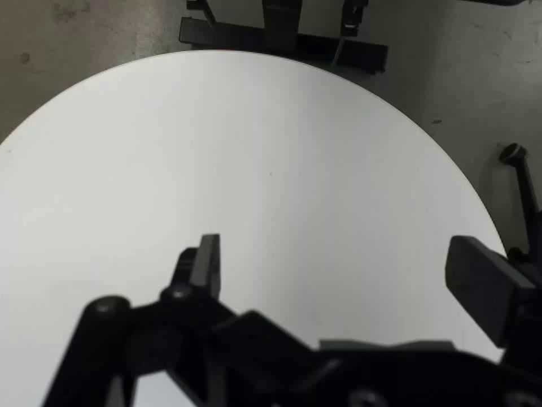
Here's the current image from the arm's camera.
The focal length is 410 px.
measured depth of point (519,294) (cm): 12.6
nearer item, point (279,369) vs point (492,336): point (279,369)
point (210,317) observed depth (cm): 10.5
